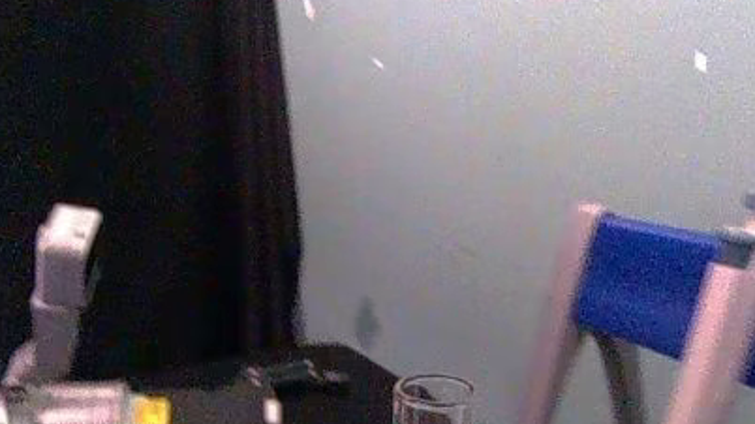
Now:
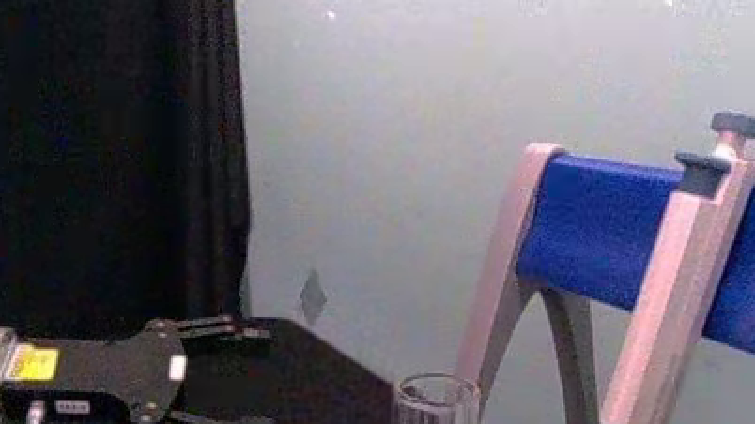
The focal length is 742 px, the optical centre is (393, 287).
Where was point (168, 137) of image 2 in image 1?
[223, 177]
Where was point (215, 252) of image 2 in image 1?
[270, 283]
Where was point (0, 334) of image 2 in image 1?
[119, 388]
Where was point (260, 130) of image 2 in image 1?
[310, 167]
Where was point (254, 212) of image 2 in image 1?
[304, 240]
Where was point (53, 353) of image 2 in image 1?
[165, 403]
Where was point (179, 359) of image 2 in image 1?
[273, 404]
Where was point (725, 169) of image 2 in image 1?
out of view
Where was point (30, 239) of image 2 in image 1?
[101, 279]
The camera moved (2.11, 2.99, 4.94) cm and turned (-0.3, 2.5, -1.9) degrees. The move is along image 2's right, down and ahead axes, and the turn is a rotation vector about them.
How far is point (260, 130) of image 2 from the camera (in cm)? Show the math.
Match in image 1: (310, 167)
Lens distortion: small
Without the rotation = (310, 167) rotated by (0.3, -2.5, 1.9) degrees = (281, 159)
Parallax in y = 159 - 130 = 29 px
Pixels from centre = 159 - 287 = -128 px
Depth = (focal length × move down - pixels from centre × move ahead) / parallax = (742 × 2.99 - (-128) × 4.94) / 29 = (2218.58 - (-632.32)) / 29 = 2850.9 / 29 = 98.3 cm
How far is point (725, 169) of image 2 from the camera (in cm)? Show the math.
Match in image 1: out of view, so can't triangulate
Depth by eye ≈ 28.2 cm
